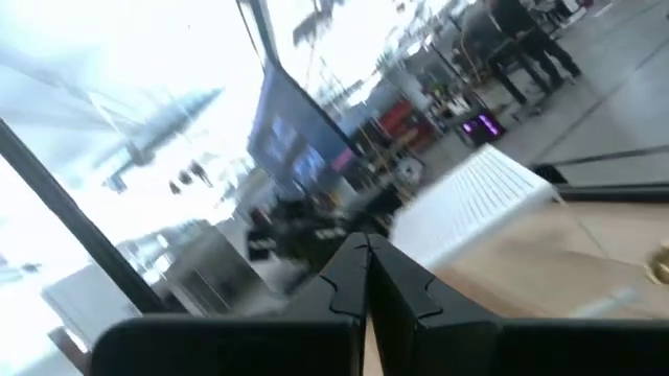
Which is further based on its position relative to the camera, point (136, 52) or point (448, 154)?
point (448, 154)

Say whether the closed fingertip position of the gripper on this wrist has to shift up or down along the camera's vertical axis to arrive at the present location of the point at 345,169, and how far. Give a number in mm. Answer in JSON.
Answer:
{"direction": "up", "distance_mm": 86}

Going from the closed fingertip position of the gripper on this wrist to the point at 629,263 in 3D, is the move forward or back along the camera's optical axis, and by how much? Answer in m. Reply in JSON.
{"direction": "forward", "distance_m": 0.250}

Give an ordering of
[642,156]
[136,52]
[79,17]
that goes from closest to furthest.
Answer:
[642,156] → [79,17] → [136,52]

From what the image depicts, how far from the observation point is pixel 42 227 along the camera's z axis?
130.95 inches

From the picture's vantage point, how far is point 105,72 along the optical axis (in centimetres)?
306.4

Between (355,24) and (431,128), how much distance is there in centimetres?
186.9

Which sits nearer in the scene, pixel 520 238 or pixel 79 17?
pixel 520 238

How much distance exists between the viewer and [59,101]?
9.707 feet

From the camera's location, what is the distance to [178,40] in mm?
3253

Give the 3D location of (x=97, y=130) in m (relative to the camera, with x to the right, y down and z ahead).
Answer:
(-2.339, -0.592, 3.313)

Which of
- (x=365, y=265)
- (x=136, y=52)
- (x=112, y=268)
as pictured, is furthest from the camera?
(x=136, y=52)

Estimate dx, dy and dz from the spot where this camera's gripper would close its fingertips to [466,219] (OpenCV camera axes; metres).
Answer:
(0.145, 0.017, 0.287)

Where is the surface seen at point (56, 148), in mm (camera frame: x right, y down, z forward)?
(-2616, -388, 3158)

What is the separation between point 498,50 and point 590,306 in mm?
5171

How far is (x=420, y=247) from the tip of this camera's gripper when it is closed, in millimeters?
340

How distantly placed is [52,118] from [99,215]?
1236 mm

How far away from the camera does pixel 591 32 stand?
16.896 ft

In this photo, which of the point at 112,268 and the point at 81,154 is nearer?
the point at 112,268

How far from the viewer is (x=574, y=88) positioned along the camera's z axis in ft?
13.776

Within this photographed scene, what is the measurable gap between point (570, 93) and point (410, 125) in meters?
2.057

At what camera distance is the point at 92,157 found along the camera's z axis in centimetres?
342.7

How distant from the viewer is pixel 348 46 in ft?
15.238

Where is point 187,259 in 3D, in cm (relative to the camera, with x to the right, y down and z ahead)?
(-196.9, 93.4, 451.7)

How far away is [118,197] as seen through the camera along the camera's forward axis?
3821 mm

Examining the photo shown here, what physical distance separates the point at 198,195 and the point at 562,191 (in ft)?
13.827

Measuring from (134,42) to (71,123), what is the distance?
3.166 ft
